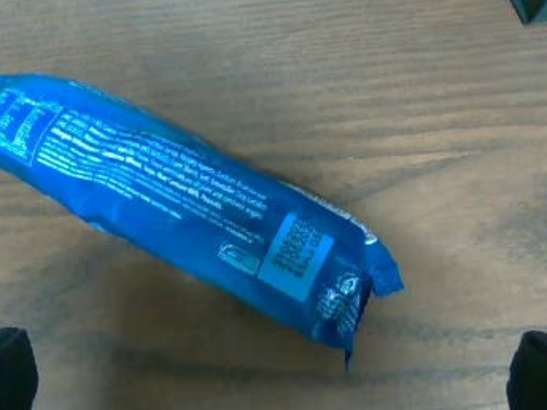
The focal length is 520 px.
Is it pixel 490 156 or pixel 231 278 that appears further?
pixel 490 156

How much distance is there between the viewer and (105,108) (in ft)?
0.600

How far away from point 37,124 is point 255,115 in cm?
9.0

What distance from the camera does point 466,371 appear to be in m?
0.190

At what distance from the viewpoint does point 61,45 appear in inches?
9.44

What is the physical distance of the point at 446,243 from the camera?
20.7 cm

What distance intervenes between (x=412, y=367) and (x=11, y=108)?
17.2cm

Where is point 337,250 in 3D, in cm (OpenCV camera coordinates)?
(2.0, 1.4, 16.1)

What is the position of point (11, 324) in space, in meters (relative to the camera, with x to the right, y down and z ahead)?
(-0.098, 0.045, 0.194)

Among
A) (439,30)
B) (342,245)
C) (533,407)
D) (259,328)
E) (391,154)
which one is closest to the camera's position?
(533,407)

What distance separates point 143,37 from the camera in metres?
0.242

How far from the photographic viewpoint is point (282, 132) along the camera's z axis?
22.4cm

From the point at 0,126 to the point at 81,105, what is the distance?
29mm

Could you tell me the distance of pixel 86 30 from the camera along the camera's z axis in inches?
9.57

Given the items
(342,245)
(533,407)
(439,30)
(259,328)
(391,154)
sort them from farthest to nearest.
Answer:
(439,30) → (391,154) → (259,328) → (342,245) → (533,407)

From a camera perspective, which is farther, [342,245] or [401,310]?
[401,310]

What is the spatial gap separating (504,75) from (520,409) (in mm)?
184

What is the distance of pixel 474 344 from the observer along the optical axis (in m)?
0.194

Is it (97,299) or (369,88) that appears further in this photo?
(369,88)

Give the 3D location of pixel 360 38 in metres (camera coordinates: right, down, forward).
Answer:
(0.041, -0.079, 0.243)

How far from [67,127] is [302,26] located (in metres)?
0.124

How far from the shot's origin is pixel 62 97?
18.4 cm
